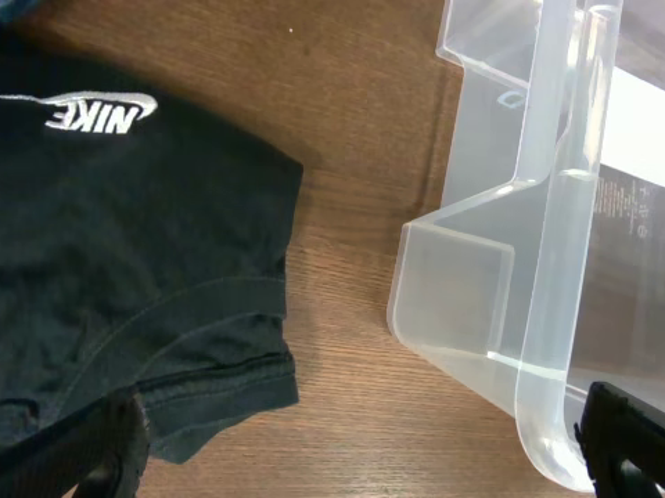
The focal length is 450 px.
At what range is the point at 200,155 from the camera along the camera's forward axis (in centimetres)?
19.6

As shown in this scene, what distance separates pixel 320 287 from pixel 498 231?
0.11 meters

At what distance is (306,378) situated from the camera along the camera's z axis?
236 millimetres

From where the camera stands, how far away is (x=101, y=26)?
21.0 cm

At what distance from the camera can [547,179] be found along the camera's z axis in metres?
0.12

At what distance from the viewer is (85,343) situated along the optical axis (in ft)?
0.57

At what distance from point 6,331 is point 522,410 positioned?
173 millimetres

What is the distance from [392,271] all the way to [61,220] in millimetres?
158

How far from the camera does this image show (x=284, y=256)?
220 mm

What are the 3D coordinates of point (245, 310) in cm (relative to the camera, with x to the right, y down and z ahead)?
(-3.7, 2.7, 19.8)

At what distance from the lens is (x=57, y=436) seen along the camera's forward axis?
74 mm

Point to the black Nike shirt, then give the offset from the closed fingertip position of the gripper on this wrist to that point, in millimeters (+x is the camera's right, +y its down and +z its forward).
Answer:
(76, 263), offset (-101, -29, 79)

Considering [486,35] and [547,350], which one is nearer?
[547,350]

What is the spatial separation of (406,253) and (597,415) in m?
0.17

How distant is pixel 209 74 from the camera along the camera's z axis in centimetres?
22.4

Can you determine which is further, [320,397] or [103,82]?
[320,397]

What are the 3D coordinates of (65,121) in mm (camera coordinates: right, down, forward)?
(-98, -47, 173)
